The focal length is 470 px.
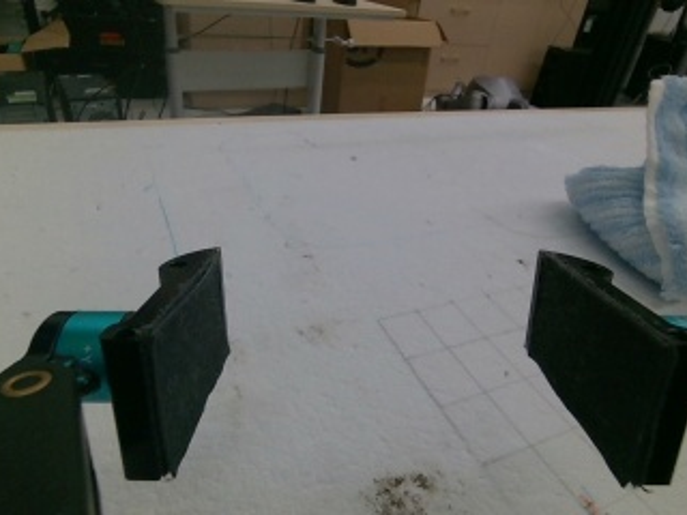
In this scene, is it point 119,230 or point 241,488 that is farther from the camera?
point 119,230

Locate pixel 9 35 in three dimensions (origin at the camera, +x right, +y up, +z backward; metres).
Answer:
(-1.554, 1.034, -2.115)

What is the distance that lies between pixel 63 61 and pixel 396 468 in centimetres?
224.2

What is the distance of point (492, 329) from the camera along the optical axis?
204 mm

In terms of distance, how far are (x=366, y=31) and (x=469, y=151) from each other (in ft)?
6.88

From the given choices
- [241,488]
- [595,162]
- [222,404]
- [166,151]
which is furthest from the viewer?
[595,162]

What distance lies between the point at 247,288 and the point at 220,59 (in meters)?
1.83

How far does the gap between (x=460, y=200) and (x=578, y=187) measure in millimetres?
71

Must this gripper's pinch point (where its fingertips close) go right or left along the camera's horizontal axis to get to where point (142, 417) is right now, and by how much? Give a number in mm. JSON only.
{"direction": "left", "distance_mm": 36}

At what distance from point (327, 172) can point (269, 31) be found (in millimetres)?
2108

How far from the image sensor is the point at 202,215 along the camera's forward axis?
25.9 centimetres

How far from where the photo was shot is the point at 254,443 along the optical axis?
0.14 meters

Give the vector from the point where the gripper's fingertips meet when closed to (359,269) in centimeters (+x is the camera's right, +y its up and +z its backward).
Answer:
(0.1, 0.2, -11.7)

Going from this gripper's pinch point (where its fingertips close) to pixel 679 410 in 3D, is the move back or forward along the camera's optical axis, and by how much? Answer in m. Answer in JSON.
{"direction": "back", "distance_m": 0.049}

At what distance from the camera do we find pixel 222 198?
280 mm

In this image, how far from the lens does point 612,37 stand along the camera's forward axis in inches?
61.63

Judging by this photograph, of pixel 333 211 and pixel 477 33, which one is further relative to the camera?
pixel 477 33

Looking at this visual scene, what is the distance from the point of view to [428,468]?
0.472ft

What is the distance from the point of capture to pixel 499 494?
139 millimetres

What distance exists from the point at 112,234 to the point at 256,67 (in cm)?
184.7

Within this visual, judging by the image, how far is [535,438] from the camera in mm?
157

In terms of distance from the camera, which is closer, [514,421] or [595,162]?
[514,421]

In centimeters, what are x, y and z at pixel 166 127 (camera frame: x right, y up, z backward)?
(-14.2, 10.4, -37.0)

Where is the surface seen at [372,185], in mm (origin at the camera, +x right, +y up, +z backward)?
(20, 49, -319)

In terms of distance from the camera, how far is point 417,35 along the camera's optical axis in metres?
2.36

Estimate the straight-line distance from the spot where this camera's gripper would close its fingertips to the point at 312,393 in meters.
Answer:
0.07

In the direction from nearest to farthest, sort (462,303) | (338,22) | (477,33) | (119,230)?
(462,303) < (119,230) < (338,22) < (477,33)
